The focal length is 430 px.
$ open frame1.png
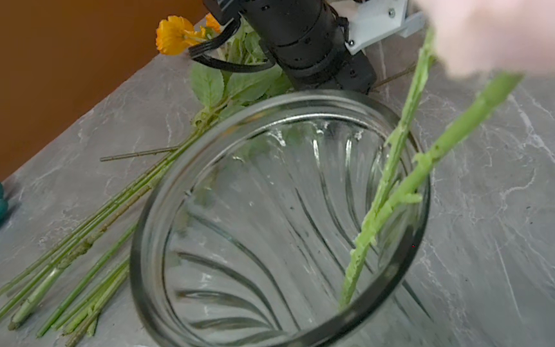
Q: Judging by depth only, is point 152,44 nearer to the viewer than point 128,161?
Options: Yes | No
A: No
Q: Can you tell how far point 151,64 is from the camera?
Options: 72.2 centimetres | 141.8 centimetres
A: 72.2 centimetres
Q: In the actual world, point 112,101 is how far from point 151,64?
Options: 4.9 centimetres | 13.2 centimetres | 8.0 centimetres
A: 8.0 centimetres
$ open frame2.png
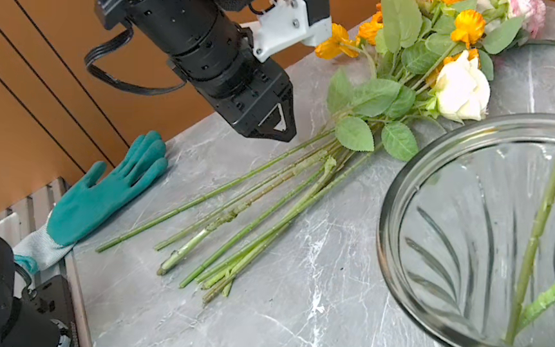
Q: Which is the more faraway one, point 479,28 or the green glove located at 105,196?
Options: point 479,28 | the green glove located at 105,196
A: the green glove located at 105,196
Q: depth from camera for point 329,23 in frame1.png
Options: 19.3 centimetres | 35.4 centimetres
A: 35.4 centimetres
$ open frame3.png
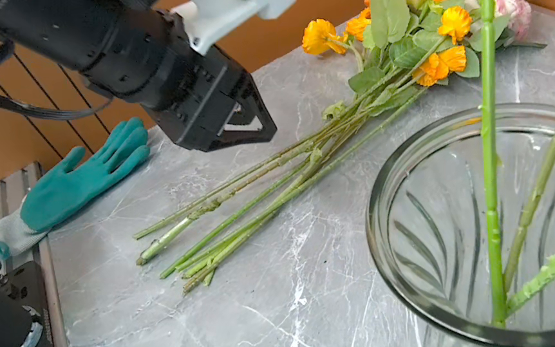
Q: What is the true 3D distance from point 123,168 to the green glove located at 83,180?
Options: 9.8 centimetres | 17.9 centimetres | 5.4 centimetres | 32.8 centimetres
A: 5.4 centimetres
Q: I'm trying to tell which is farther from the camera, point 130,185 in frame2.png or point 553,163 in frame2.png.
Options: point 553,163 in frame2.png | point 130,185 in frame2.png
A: point 130,185 in frame2.png
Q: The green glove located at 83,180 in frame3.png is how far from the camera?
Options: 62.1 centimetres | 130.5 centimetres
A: 62.1 centimetres
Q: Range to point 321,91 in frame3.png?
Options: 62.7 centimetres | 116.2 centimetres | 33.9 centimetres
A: 62.7 centimetres
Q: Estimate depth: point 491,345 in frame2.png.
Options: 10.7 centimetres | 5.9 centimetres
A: 10.7 centimetres
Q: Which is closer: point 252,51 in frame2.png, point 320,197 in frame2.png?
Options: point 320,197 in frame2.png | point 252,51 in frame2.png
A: point 252,51 in frame2.png
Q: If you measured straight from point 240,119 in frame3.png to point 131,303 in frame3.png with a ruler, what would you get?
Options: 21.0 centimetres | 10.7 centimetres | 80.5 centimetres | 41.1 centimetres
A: 21.0 centimetres
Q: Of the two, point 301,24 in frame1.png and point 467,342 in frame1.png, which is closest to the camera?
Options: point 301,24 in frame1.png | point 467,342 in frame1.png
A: point 467,342 in frame1.png
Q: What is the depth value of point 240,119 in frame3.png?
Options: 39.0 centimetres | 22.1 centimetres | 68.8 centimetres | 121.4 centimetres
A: 39.0 centimetres
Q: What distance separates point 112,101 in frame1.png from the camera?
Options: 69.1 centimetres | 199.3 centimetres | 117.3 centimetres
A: 69.1 centimetres
